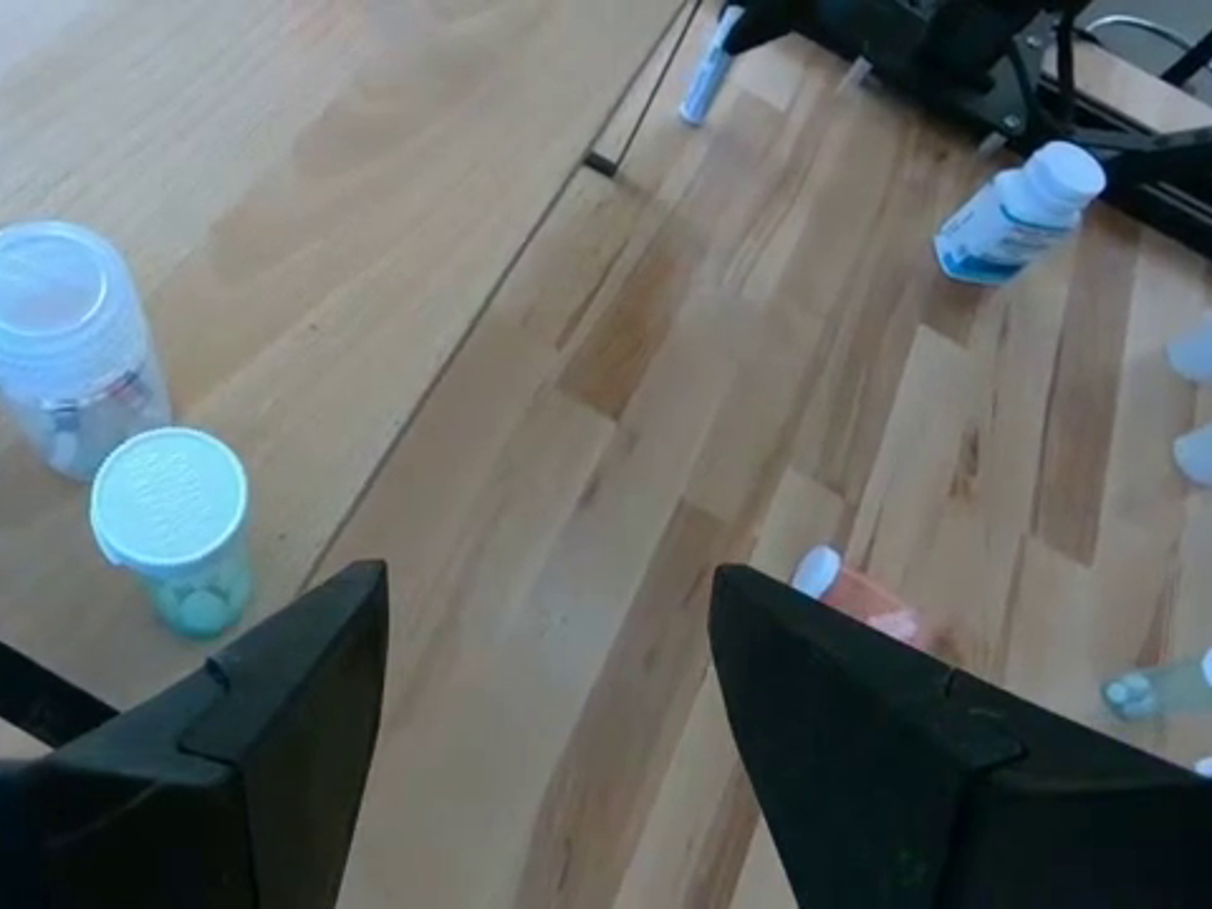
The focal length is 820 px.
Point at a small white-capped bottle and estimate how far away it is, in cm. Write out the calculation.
Location: (1016, 218)
Edges: (993, 181), (1046, 248)
Size in the image = sqrt((1046 - 993)**2 + (248 - 181)**2) = 85 px
True size ~ 5.0 cm
Depth = focal length * true size / size in the image = 820 * 5.0 / 85 = 48.2 cm
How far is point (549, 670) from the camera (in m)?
0.355
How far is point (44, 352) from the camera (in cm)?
15.4
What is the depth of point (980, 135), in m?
0.573
